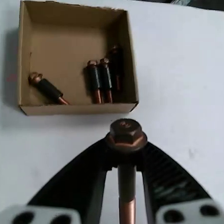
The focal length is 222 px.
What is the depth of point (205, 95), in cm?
39.3
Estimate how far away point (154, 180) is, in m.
0.097
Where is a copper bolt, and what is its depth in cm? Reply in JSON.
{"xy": [125, 135], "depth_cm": 11.8}
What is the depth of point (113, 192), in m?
0.310
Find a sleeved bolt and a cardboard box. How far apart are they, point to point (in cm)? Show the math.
Sleeved bolt: at (46, 87), depth ≈ 31.1 cm
Cardboard box: at (128, 51), depth ≈ 33.6 cm
Gap in the image plane ≈ 12.7 cm
Depth gap = 33.6 − 31.1 = 2.5 cm
Total distance = √(gap in the image plane² + depth gap²) = √(12.7² + 2.5²) = 12.9 cm
